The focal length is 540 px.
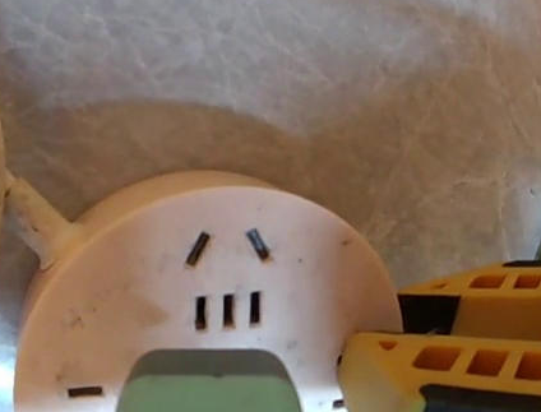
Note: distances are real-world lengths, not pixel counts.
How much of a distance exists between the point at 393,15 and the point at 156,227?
9.9 cm

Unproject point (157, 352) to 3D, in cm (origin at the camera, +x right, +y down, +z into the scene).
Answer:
(-1.8, 2.4, 8.5)

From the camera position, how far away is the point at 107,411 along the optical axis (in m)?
0.109

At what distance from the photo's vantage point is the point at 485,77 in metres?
0.170

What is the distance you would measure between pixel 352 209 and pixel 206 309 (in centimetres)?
6.2

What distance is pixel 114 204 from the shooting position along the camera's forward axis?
11.7cm

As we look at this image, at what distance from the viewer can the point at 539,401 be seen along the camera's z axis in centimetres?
8.0

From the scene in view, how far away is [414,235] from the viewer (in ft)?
0.550

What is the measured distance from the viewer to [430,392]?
0.304 ft

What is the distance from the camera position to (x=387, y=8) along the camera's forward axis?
0.152 m

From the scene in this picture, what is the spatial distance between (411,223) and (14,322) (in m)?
0.120

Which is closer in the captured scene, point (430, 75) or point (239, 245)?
point (239, 245)

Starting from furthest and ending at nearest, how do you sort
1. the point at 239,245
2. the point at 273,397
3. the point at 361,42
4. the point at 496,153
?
the point at 496,153 → the point at 361,42 → the point at 239,245 → the point at 273,397

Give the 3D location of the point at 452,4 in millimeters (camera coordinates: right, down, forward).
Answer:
(62, -67, 161)

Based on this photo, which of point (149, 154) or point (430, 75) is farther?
point (430, 75)

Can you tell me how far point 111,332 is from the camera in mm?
106

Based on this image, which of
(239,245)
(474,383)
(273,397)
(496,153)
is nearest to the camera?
(273,397)

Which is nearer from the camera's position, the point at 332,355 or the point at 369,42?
the point at 332,355

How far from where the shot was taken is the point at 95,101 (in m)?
0.126

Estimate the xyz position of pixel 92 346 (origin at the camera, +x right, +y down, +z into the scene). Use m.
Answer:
(-0.037, 0.029, 0.105)

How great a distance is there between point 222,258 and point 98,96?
0.169 feet

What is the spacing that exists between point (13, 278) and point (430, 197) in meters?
0.126

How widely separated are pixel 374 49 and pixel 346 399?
0.098 meters
